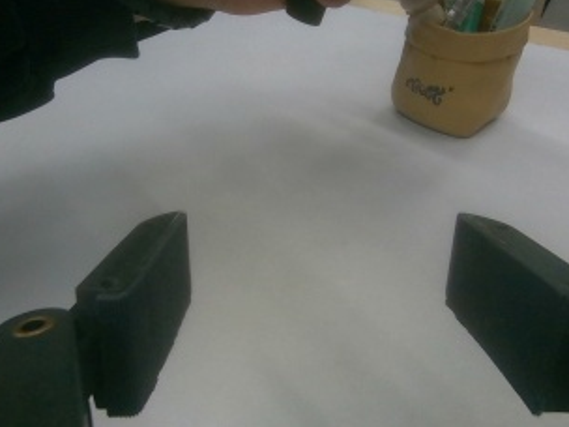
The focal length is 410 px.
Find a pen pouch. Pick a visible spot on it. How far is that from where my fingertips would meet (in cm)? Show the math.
Where the fingertips would meet: at (314, 233), depth: about 11.2 cm
Pen pouch: at (455, 73), depth: about 26.8 cm
Ahead = object depth - fingertip depth = 26.8 - 11.2 = 15.6 cm
Right of the fingertips: about 10.6 cm
Down from the fingertips: about -9.6 cm
Straight-line distance = sqrt(ahead^2 + right^2 + down^2) = sqrt(15.6^2 + 10.6^2 + (-9.6)^2) = 21.2 cm
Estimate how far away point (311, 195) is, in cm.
27.2
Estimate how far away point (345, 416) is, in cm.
17.0
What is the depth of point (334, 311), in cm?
20.6
